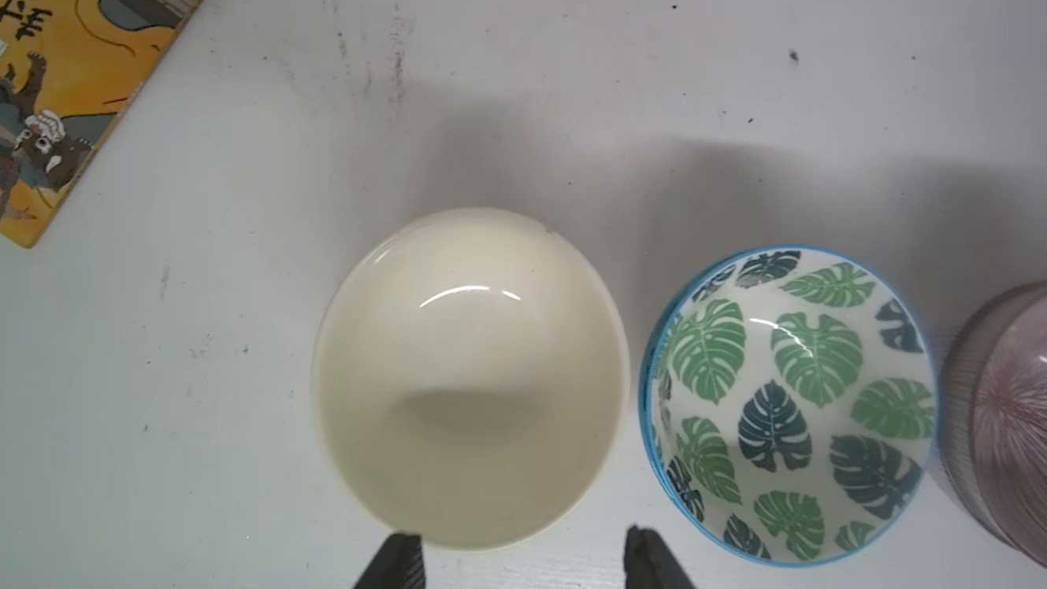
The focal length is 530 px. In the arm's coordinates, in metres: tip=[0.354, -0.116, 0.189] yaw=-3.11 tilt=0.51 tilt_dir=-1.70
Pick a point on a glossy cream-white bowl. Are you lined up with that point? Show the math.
Glossy cream-white bowl: at (469, 346)
Spot straight below the gripper: (496, 372)
Gap right in the picture: about -0.012 m
Gap up in the picture: about 0.017 m
Picture right, in the arm's axes = (cos(yaw), sin(yaw)) = (cos(-3.11), sin(-3.11)) = (-1.000, -0.032)
Picture up, in the arm's axes = (-sin(yaw), cos(yaw)) = (0.032, -1.000)
Move = gap right * picture right + gap up * picture up = -0.012 * (-1.000, -0.032) + 0.017 * (0.032, -1.000) = (0.013, -0.017) m
Goal = tip + move = (0.354, -0.116) + (0.013, -0.017) = (0.367, -0.133) m
Length of the move = sqrt(0.013^2 + (-0.017)^2) = 0.021 m
Lined up (within 0.02 m)? 0.021 >= 0.02, so no
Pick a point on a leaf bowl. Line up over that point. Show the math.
Leaf bowl: at (790, 408)
Spot straight below the gripper: (496, 372)
Gap right in the picture: about 0.143 m
Gap up in the picture: about -0.015 m
Picture right, in the arm's axes = (cos(yaw), sin(yaw)) = (cos(-3.11), sin(-3.11)) = (-1.000, -0.032)
Picture up, in the arm's axes = (-sin(yaw), cos(yaw)) = (0.032, -1.000)
Move = gap right * picture right + gap up * picture up = 0.143 * (-1.000, -0.032) + (-0.015) * (0.032, -1.000) = (-0.143, 0.010) m
Goal = tip + move = (0.354, -0.116) + (-0.143, 0.010) = (0.211, -0.106) m
Length of the move = sqrt((-0.143)^2 + 0.010^2) = 0.143 m
Already lined up (within 0.02 m)? 0.143 >= 0.02, so no
